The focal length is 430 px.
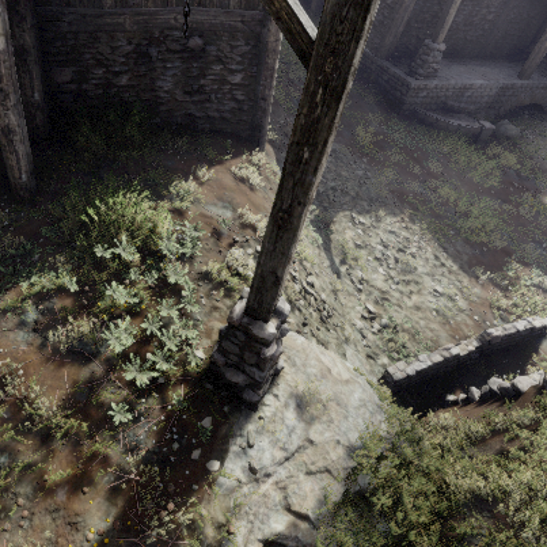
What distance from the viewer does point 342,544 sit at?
195 inches

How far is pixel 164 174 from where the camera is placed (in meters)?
7.93

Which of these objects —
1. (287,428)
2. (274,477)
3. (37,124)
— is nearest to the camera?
(274,477)

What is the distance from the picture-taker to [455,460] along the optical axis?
6.37m

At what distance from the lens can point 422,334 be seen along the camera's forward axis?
10.3m

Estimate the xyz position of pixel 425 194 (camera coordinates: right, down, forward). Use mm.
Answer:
(4425, -2454, 13561)

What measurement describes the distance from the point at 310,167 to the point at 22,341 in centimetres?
419

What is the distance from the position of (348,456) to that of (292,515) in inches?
37.5

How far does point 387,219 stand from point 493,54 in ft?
39.0

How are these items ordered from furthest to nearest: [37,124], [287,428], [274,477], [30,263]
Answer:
[37,124] → [30,263] → [287,428] → [274,477]

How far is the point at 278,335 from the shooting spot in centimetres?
515

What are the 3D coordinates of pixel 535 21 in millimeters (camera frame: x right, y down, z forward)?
(10718, -10574, 18471)

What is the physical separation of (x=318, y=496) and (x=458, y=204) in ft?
35.3

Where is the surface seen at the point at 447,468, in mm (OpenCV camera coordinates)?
(2145, 2429, 6388)

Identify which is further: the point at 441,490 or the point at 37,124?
the point at 37,124

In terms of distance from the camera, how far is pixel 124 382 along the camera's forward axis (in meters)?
5.17

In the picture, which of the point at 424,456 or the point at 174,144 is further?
the point at 174,144

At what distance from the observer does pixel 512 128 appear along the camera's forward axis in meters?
16.7

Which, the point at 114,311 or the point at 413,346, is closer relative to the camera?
the point at 114,311

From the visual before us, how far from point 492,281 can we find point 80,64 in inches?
438

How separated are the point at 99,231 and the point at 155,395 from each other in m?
2.86

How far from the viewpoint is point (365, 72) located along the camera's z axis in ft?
55.4

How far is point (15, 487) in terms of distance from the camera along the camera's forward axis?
4.21 m
